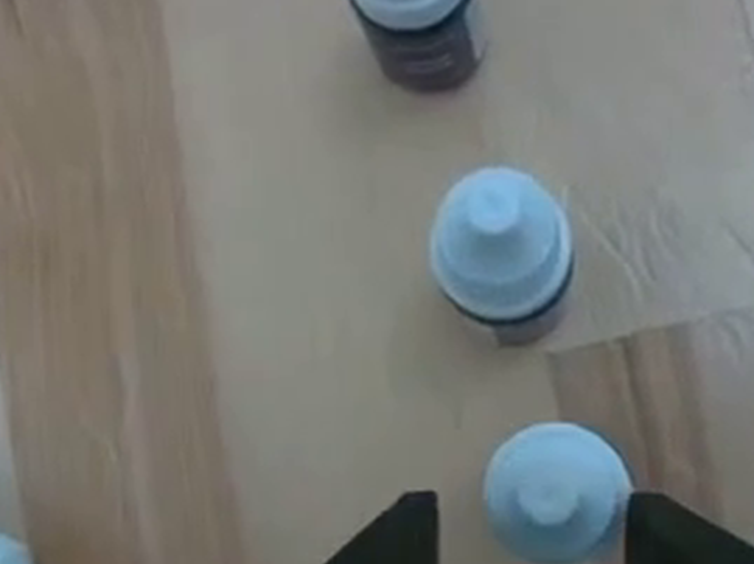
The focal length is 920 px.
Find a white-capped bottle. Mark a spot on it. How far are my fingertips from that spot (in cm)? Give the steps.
Where the fingertips would meet: at (533, 526), depth: about 10.9 cm
White-capped bottle: at (553, 492), depth: about 9.8 cm
Ahead = object depth - fingertip depth = 9.8 - 10.9 = -1.1 cm
Right of the fingertips: about 0.1 cm
Down from the fingertips: about -0.5 cm
Distance = sqrt(ahead^2 + right^2 + down^2) = sqrt((-1.1)^2 + 0.1^2 + (-0.5)^2) = 1.2 cm
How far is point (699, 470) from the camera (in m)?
0.139
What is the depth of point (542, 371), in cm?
14.3
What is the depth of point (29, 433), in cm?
15.2
